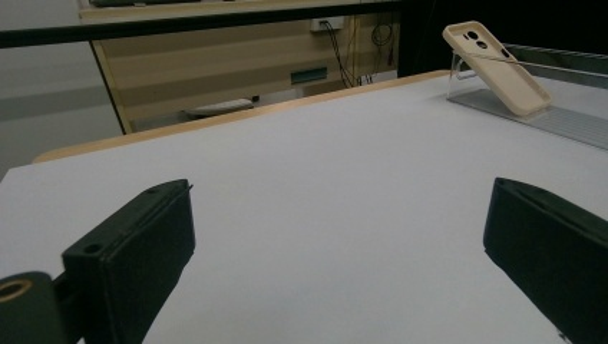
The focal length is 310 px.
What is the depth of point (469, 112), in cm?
43.5
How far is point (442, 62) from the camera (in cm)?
137.5
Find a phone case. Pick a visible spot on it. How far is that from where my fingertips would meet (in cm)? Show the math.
Where the fingertips would meet: pixel (331, 192), depth ≈ 11.4 cm
Phone case: pixel (469, 39), depth ≈ 46.8 cm
Ahead = object depth - fingertip depth = 46.8 - 11.4 = 35.4 cm
Right of the fingertips ≈ 24.0 cm
Down from the fingertips ≈ -20.9 cm
Distance = sqrt(ahead^2 + right^2 + down^2) = sqrt(35.4^2 + 24.0^2 + (-20.9)^2) = 47.6 cm
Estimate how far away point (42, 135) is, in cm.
118.4
